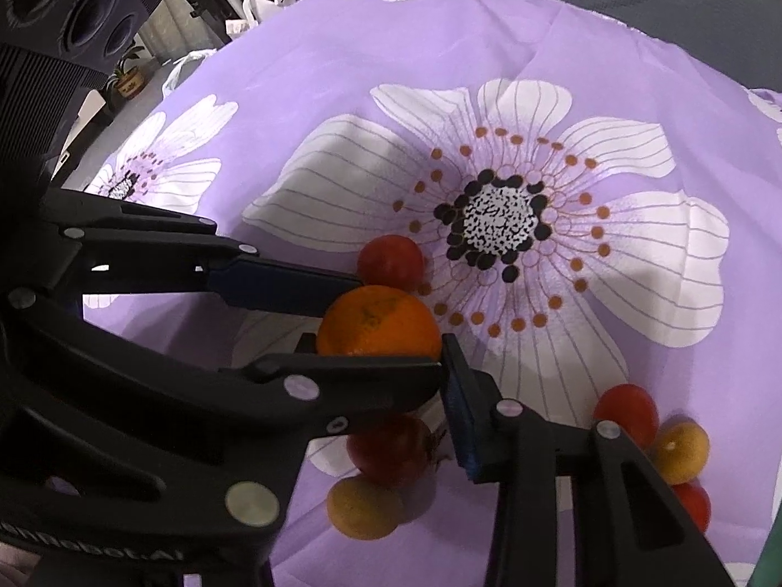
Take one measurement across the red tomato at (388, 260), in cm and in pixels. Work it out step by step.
Real size ≈ 2.7 cm
Endpoints: (359, 255), (424, 267)
Apparent size = sqrt((424 - 359)^2 + (267 - 255)^2) = 66 px
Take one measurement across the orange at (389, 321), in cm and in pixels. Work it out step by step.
Real size ≈ 3.6 cm
Endpoints: (323, 319), (436, 323)
Apparent size = sqrt((436 - 323)^2 + (323 - 319)^2) = 113 px
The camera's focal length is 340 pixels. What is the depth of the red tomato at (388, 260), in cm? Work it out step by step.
Distance = focal length * real size / apparent size = 340 * 2.7 / 66 = 13.9 cm
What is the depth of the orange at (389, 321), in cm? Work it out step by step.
Distance = focal length * real size / apparent size = 340 * 3.6 / 113 = 10.8 cm
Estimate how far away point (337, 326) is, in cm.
10.2
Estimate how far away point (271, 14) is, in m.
0.486
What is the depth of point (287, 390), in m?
0.056
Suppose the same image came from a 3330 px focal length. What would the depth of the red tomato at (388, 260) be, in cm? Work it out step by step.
Distance = focal length * real size / apparent size = 3330 * 2.7 / 66 = 136.2 cm
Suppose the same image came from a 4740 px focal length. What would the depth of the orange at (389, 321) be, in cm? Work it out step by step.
Distance = focal length * real size / apparent size = 4740 * 3.6 / 113 = 151.0 cm
